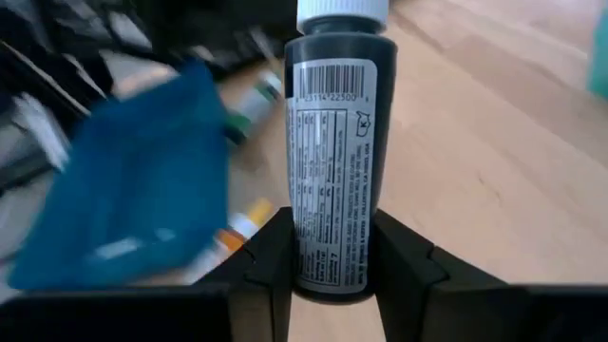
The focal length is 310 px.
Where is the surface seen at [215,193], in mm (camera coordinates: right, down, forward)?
(-90, 24, 317)

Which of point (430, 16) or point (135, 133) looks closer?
point (430, 16)

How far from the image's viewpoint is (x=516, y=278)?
203 millimetres

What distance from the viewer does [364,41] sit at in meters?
0.075

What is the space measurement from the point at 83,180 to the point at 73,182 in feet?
0.045

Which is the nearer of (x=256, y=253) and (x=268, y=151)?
(x=256, y=253)

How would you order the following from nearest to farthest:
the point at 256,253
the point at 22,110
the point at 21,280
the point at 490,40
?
the point at 256,253
the point at 21,280
the point at 490,40
the point at 22,110

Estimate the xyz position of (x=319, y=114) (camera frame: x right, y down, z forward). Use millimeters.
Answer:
(4, -14, 79)

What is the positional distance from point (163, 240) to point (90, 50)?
0.306 metres

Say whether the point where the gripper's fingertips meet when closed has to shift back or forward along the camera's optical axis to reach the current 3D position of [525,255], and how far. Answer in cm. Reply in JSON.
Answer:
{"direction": "forward", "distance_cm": 10.1}

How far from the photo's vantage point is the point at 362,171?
0.081 meters

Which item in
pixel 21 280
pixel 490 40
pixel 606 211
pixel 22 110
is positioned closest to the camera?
pixel 606 211

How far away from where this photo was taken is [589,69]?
0.924ft

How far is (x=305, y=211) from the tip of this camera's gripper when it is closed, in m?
0.026

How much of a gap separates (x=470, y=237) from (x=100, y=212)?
0.402m

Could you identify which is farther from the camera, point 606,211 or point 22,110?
point 22,110

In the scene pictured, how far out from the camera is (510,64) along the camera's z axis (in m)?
0.317

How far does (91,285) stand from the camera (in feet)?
0.869

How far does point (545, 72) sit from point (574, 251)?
185mm

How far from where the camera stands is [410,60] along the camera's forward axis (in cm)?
37.2

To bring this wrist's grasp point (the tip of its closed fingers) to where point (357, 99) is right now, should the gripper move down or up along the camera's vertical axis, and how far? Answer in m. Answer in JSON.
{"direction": "up", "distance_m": 0.036}

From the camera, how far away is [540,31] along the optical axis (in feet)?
1.089

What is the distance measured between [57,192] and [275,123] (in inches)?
10.00

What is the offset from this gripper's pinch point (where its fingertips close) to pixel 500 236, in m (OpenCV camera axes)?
(0.133, 0.030, 0.113)

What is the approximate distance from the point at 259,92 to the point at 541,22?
0.329 m

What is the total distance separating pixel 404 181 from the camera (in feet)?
0.903

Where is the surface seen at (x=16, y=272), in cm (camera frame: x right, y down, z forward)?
(-25.4, 9.1, 27.2)
